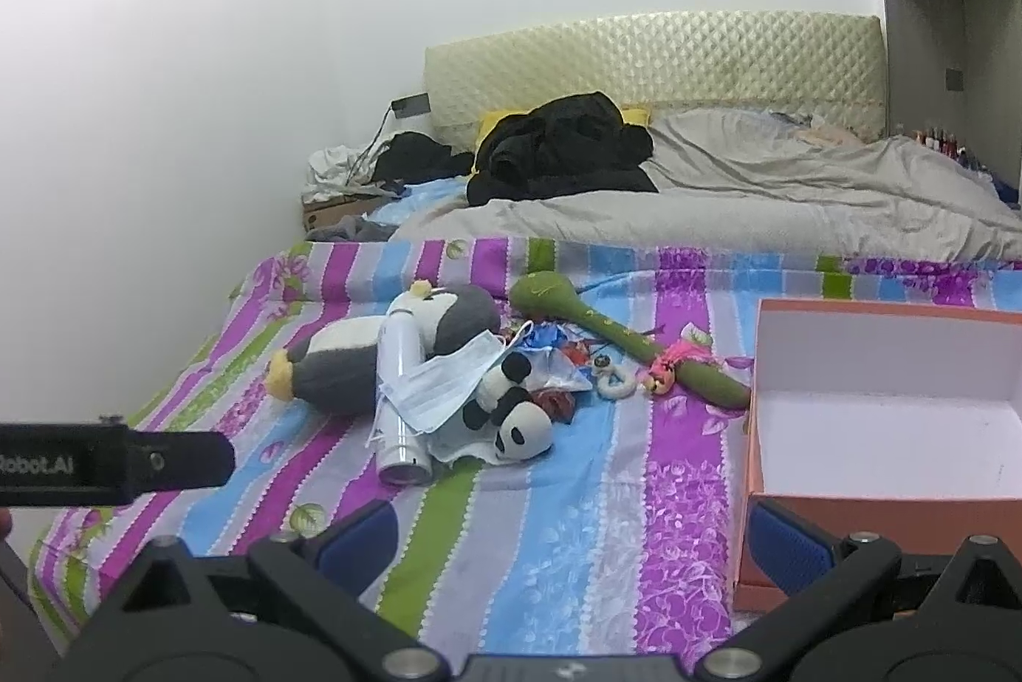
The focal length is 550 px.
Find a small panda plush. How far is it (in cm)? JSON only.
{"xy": [501, 402], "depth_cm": 56.6}
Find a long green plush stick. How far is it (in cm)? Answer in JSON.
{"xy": [537, 295], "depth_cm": 82.2}
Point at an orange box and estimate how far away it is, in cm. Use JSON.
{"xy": [924, 425], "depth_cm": 50.4}
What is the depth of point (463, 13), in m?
1.85
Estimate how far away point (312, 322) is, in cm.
94.8
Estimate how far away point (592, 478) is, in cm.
51.7
